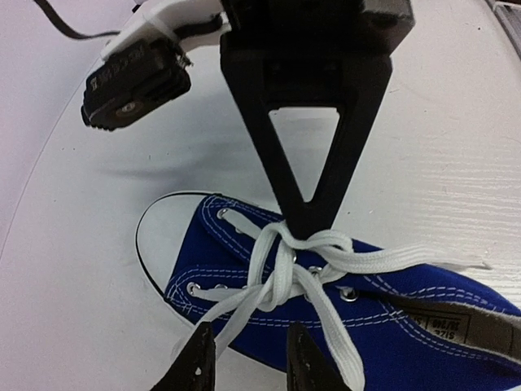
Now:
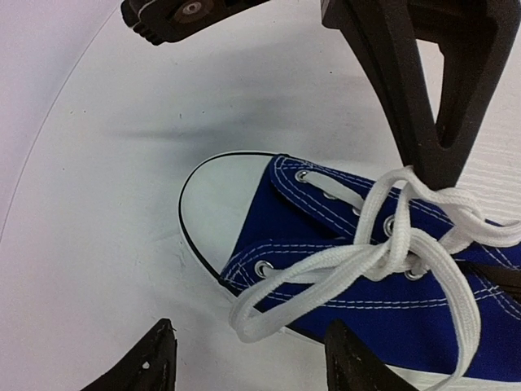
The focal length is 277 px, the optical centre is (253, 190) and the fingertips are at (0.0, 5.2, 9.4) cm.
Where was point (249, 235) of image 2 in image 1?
[183, 261]
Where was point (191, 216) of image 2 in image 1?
[143, 245]
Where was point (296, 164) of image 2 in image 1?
[222, 203]
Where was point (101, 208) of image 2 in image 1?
[84, 236]
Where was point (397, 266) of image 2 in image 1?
[280, 300]
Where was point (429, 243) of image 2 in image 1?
[305, 277]
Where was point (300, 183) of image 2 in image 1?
[219, 220]
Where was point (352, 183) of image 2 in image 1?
[261, 219]
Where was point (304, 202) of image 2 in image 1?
[219, 236]
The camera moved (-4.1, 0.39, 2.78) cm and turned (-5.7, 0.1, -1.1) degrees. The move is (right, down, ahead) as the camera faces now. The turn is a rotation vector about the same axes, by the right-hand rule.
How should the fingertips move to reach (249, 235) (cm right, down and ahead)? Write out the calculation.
Same point in image 1: (183, 261)
Lens distortion: small
Corrected for the turn = (183, 261) rotated by (5.7, -0.1, 1.1) degrees = (183, 231)
Parallax in x = 183 − 249 = -66 px
Pixels from centre = 183 − 253 = -70 px
Depth = (focal length × move right − pixels from centre × move ahead) / parallax = (277 × (-4.1) − (-70) × 2.78) / (-66) = (-1135.7 − (-194.6)) / (-66) = -941.1 / (-66) = 14.3 cm
Right of the camera = (x − centre x) × depth / focal length = (249 − 253) × 14.3 / 277 = -0.2 cm
Down from the camera = (y − centre y) × depth / focal length = (235 − 190) × 14.3 / 277 = 2.3 cm
Offset = (right, down, depth) − fingertips = (-0.2, 2.3, 14.3) − (0.0, 5.2, 9.4) = (-0.2, -2.9, 4.9) cm
Between the fingers? no
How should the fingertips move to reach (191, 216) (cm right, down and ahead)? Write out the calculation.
Same point in image 1: (143, 245)
Lens distortion: too large to triangulate
Depth ≈ 15.0 cm
Right of the camera = (x − centre x) × depth / focal length = (191 − 253) × 15.0 / 277 = -3.4 cm
Down from the camera = (y − centre y) × depth / focal length = (216 − 190) × 15.0 / 277 = 1.4 cm
Offset = (right, down, depth) − fingertips = (-3.4, 1.4, 15.0) − (0.0, 5.2, 9.4) = (-3.4, -3.8, 5.6) cm
Between the fingers? no
